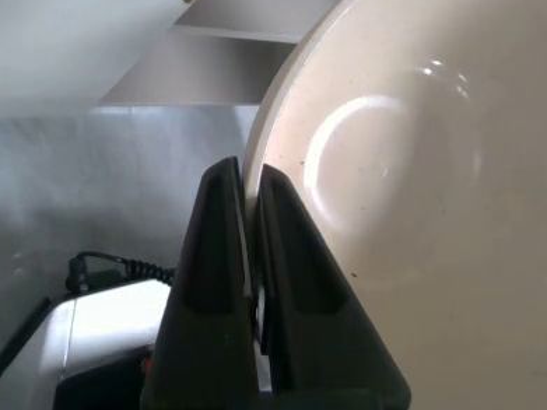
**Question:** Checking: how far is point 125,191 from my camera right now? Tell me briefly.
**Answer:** Roughly 34 inches.

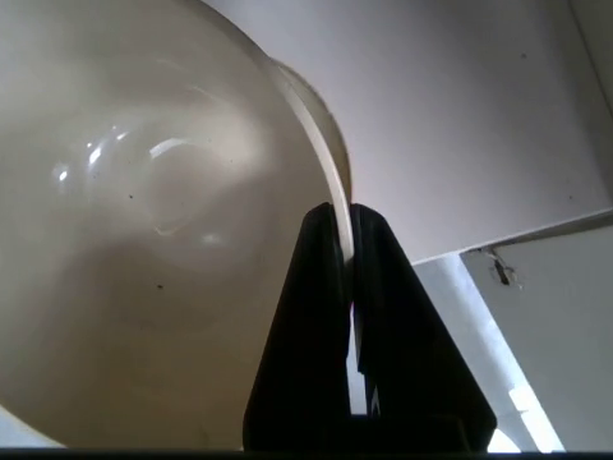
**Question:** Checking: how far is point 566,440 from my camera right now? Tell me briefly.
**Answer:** Roughly 18 inches.

